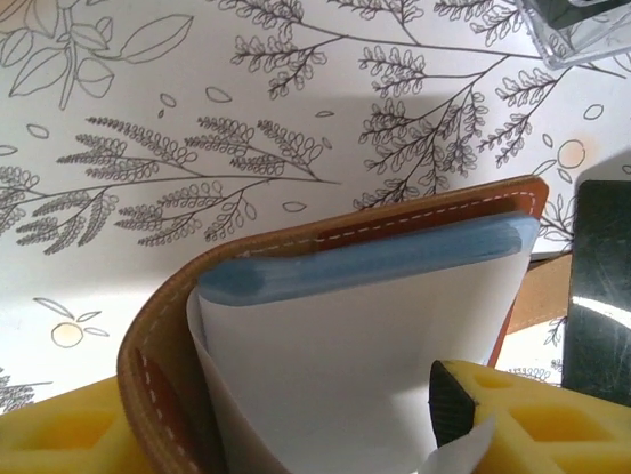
<question>If you read the photo like a line of English text, does the brown card holder seen at (162, 385) come before or after the middle?</question>
<answer>before</answer>
<question>If the image were mirrored left to right before planning, on which side, right or left, would the brown card holder seen at (162, 385) appear?</question>
<answer>right</answer>
